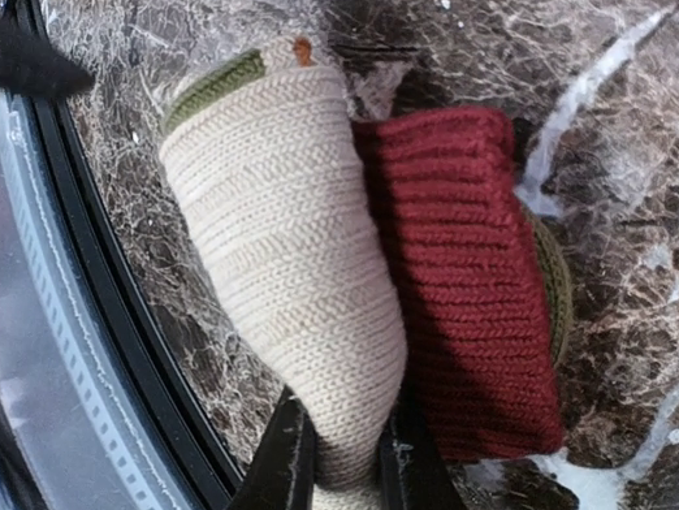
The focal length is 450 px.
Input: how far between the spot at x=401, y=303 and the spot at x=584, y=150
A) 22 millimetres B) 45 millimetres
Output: B
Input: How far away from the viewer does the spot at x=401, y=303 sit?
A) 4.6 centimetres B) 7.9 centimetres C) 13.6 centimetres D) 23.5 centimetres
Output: B
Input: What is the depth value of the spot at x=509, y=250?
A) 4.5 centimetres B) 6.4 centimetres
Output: B
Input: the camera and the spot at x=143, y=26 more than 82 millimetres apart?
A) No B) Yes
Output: B
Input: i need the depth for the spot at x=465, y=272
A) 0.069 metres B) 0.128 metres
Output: A
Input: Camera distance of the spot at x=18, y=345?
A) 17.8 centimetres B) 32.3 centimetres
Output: B
